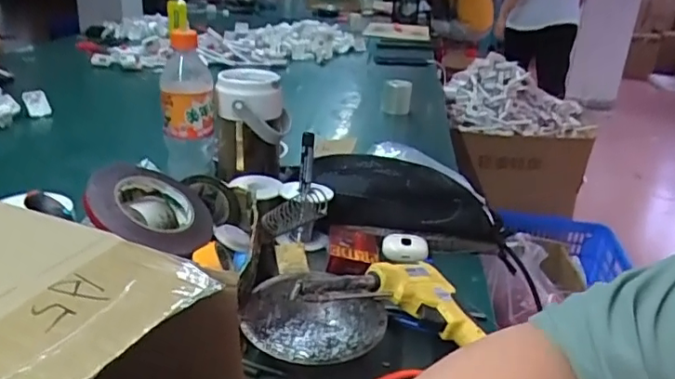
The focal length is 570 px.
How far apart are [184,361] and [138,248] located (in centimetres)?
9.0

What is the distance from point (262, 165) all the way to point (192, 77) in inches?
6.25

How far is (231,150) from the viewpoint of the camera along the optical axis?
752mm

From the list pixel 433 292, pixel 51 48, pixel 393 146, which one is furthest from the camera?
pixel 51 48

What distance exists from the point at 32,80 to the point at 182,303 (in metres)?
1.285

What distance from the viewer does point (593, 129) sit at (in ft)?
5.688

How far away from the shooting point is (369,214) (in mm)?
706

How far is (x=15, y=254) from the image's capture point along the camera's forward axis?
1.073 ft

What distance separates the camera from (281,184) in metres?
0.689

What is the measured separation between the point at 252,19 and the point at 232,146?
1.804 m

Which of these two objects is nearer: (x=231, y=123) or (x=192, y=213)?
(x=192, y=213)

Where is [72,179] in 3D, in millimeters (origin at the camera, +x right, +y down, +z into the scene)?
(-386, -14, 827)

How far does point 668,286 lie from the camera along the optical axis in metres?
0.277

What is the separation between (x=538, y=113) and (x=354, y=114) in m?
0.864

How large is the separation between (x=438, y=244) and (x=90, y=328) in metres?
0.484

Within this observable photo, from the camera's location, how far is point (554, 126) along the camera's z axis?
1749 mm

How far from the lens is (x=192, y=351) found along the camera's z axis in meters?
0.371

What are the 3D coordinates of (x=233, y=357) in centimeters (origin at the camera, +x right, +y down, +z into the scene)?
(-6.7, 10.8, 36.5)

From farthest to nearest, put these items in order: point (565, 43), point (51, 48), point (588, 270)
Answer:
1. point (565, 43)
2. point (588, 270)
3. point (51, 48)

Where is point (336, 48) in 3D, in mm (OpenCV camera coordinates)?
(-4, -419, 1687)

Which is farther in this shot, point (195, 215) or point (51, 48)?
point (51, 48)

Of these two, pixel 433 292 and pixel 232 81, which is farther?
pixel 232 81

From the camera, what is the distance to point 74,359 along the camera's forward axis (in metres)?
0.247
